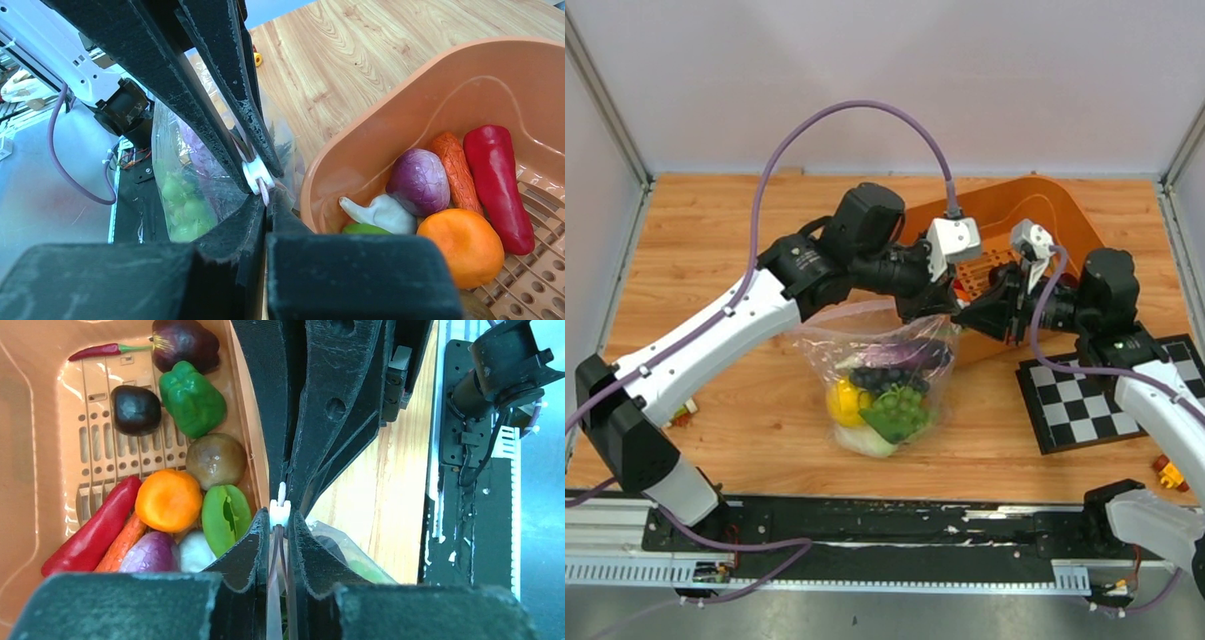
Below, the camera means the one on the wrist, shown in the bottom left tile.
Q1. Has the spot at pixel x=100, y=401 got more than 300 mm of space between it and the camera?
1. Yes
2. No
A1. 1

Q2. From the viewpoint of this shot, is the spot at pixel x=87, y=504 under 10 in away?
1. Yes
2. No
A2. 2

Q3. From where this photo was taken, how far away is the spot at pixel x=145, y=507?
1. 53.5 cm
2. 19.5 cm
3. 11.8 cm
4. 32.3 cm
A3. 4

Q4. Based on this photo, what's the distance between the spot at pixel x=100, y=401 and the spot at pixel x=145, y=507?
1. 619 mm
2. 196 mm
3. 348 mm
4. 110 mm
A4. 2

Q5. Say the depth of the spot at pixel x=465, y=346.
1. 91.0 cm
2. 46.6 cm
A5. 2

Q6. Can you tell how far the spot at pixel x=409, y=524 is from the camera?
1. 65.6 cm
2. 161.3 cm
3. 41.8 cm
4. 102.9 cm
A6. 3

